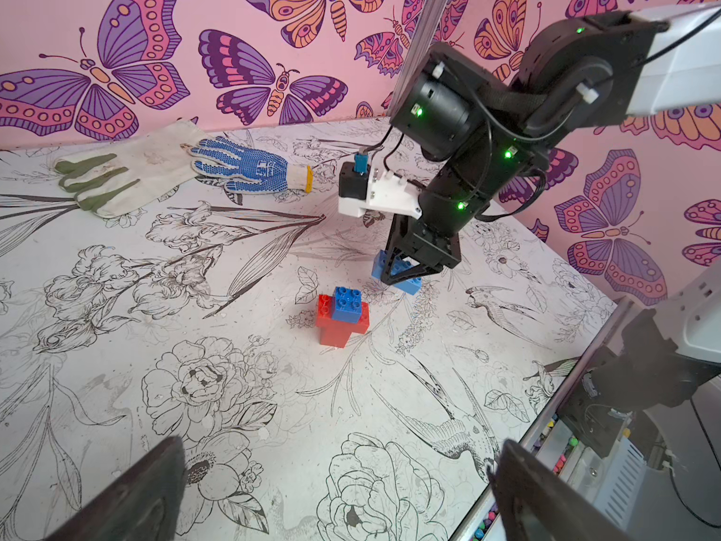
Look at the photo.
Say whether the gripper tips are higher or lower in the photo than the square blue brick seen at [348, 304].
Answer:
lower
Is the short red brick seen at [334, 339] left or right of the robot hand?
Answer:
left
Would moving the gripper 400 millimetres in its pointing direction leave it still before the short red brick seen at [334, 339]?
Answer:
no
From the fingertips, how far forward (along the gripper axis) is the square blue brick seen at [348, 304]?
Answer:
about 24.8 centimetres
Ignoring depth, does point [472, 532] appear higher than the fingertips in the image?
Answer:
no
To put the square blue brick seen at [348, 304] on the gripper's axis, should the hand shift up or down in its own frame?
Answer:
down
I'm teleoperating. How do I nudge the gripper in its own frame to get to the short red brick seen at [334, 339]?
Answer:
left 1.1 centimetres, then down 15.7 centimetres, then forward 26.0 centimetres
